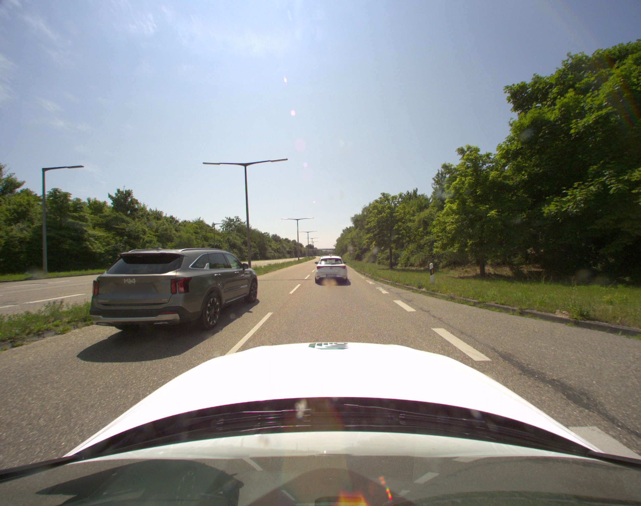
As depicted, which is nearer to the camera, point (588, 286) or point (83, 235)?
point (588, 286)

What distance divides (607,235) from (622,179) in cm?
584

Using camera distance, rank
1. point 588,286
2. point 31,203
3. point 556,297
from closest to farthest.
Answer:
point 556,297, point 588,286, point 31,203

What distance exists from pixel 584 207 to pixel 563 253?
12.1 ft

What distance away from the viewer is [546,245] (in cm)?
1199

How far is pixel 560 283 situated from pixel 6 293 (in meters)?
25.3

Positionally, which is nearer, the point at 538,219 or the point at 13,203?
the point at 538,219

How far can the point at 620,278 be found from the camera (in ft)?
35.9

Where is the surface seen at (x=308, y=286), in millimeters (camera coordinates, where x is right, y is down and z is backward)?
(-794, 1676, -11683)

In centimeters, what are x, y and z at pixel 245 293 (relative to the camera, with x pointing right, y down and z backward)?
(-237, 124, -719)

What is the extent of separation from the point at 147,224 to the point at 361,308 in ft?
151

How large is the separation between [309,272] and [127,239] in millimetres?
28170

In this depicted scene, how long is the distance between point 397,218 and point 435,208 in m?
9.16

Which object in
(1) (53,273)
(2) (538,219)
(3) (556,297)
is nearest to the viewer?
(3) (556,297)

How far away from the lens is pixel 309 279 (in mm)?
14778

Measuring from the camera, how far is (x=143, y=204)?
43911mm

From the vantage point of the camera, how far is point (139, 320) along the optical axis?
3.46 metres

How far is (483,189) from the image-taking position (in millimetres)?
12840

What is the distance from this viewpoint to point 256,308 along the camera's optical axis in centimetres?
693

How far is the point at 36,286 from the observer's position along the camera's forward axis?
13962 mm

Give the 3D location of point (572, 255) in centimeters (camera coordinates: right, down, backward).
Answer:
(1328, 19, -1287)

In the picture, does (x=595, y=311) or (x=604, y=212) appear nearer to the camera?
(x=595, y=311)

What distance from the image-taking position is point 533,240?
47.2 feet
